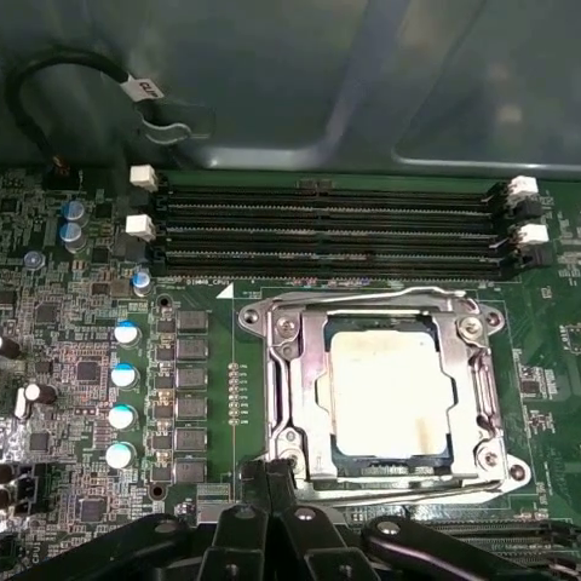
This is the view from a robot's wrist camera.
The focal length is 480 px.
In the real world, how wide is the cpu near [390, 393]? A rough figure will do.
5 cm

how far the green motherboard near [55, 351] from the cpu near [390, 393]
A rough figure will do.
12 cm

